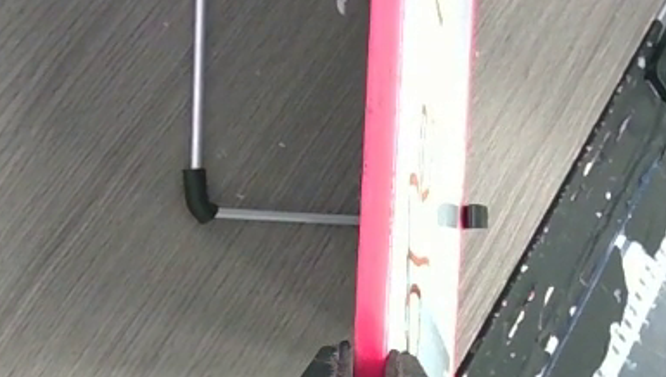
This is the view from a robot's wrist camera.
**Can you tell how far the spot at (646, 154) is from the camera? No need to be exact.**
Approximately 537 mm.

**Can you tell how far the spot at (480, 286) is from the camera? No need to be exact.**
Approximately 451 mm.

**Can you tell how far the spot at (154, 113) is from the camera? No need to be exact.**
Approximately 348 mm.

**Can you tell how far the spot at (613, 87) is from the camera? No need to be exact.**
Approximately 521 mm.

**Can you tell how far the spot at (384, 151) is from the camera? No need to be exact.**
Approximately 138 mm.

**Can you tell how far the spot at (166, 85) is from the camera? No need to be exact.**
Approximately 352 mm.

